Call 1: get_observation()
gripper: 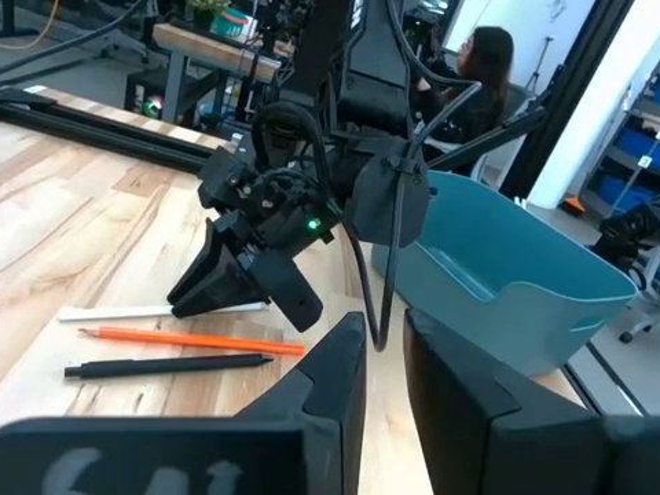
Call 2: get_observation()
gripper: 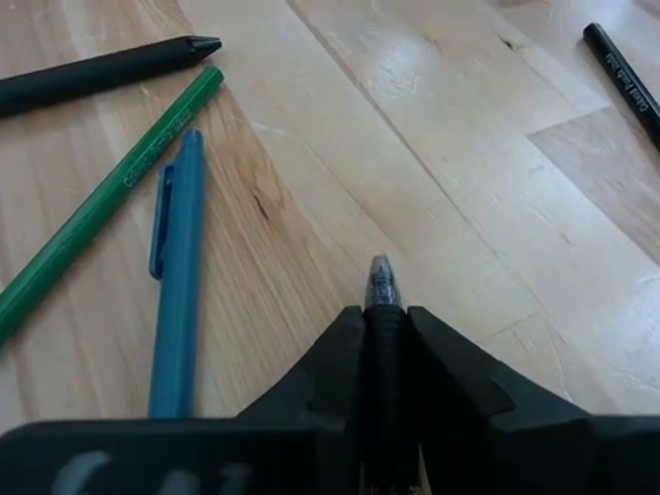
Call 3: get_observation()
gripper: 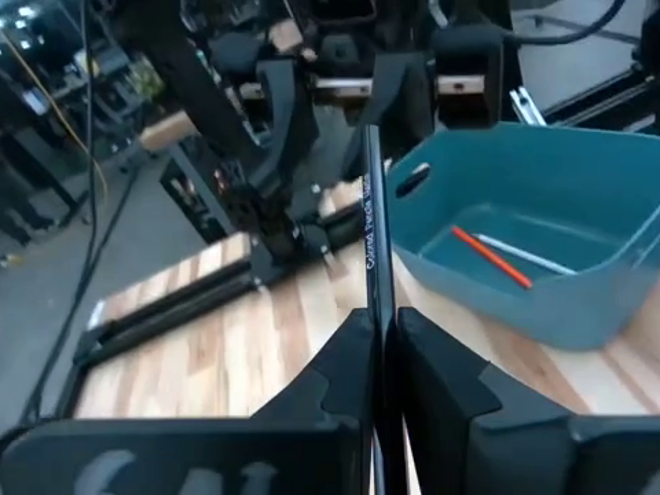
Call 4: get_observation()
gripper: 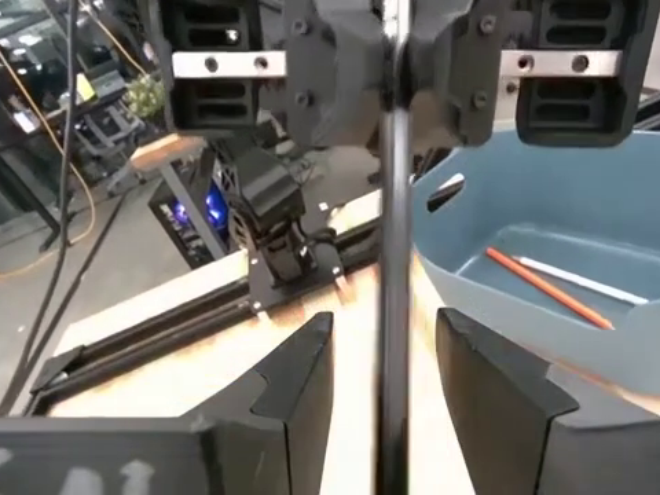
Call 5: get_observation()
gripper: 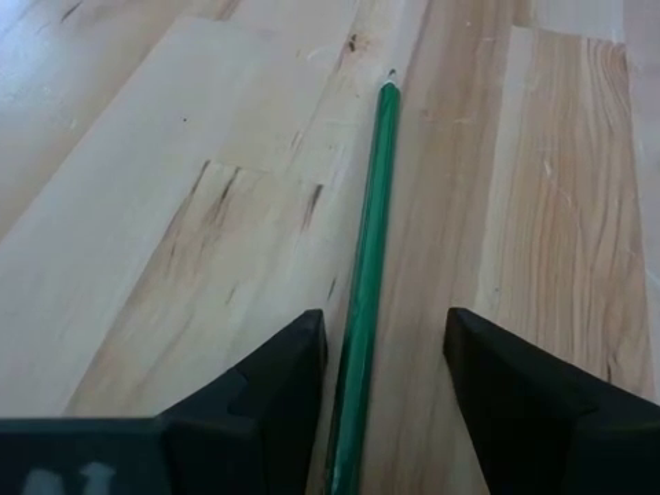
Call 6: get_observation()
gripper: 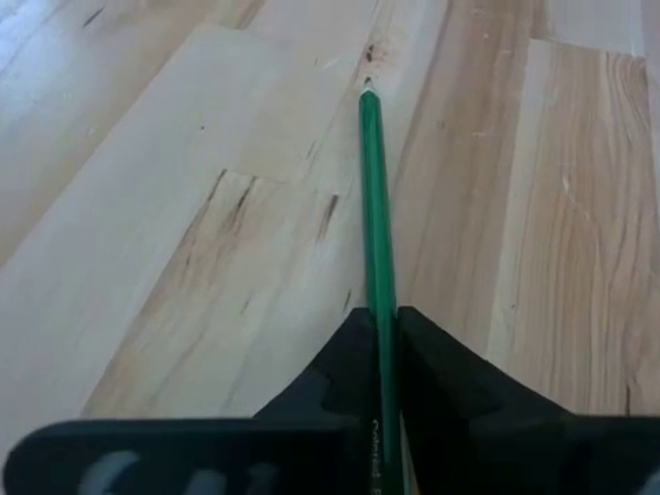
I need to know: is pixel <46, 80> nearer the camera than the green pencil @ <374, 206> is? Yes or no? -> No.
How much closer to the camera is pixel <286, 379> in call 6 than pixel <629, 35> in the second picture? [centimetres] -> 6.2 cm.
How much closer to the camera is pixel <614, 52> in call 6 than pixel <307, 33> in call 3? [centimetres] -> 14.9 cm.
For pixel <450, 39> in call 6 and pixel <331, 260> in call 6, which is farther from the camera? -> Pixel <450, 39> in call 6.
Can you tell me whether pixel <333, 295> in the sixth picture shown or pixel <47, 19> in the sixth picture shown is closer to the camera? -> Pixel <333, 295> in the sixth picture shown.
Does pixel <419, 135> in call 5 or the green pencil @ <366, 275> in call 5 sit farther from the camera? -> Pixel <419, 135> in call 5.
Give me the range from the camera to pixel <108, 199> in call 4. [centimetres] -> Around 445.0 cm.
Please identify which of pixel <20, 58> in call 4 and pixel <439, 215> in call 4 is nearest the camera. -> Pixel <439, 215> in call 4.
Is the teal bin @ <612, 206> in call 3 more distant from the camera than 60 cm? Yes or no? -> No.
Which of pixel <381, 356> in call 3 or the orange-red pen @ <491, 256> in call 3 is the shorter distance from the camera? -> Pixel <381, 356> in call 3.
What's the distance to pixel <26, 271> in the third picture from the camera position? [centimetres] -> Around 390.6 cm.
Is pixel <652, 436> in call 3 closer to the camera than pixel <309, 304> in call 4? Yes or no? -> Yes.
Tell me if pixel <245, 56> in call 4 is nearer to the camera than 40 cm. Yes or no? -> Yes.
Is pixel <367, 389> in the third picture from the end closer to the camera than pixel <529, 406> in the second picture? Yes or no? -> No.
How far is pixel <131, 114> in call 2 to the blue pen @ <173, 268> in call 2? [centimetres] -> Around 5.1 cm.
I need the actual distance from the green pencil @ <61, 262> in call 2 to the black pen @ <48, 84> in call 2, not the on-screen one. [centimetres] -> Around 5.2 cm.
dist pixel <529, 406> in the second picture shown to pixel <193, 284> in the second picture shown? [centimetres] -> Around 6.5 cm.
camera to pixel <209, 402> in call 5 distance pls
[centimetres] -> Around 6.3 cm.
